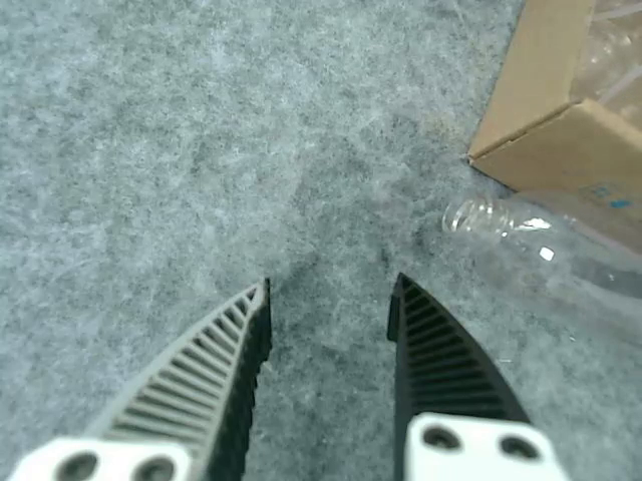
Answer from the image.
Input: How far is the box @ (532, 100) from where the picture was taken, in inches?
Output: 6.3
Input: Give me the range from the camera to the spot at pixel (374, 359). (in inches)
Output: 6.9
Input: How long would a straight line from the box @ (532, 100) to the spot at pixel (81, 411) be, in inches?
Output: 7.5
Input: Now find how far the spot at pixel (522, 29) is from the spot at pixel (46, 62). (in inches)
Output: 8.0
Input: Is the spot at pixel (599, 156) or the spot at pixel (522, 29) the nearer one?
Output: spot at pixel (599, 156)
Input: I want to know how far the spot at pixel (46, 62) is from the camera. (in inches)
Output: 6.7
Input: Depth of the spot at pixel (81, 411) from the viewer, in inches?
Output: 6.2
